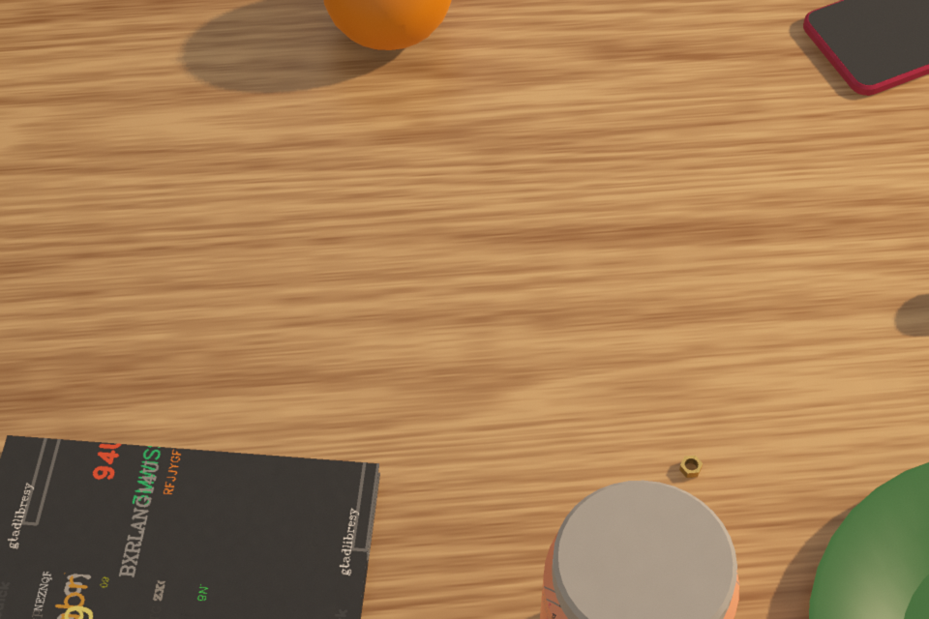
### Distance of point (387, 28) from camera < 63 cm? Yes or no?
no

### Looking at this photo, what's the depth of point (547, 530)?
approx. 78.4 cm

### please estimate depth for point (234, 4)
approx. 98.6 cm

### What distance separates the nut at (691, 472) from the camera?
approx. 79.6 cm

